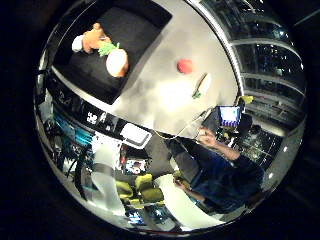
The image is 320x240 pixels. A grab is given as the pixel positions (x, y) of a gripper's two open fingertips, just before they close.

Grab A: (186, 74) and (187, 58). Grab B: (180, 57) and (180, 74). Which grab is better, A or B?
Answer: A

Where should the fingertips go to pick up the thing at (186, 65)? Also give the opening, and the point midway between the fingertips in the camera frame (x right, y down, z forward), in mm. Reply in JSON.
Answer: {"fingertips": [[186, 58], [186, 74]], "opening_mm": 90, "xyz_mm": [92, -185, 386]}

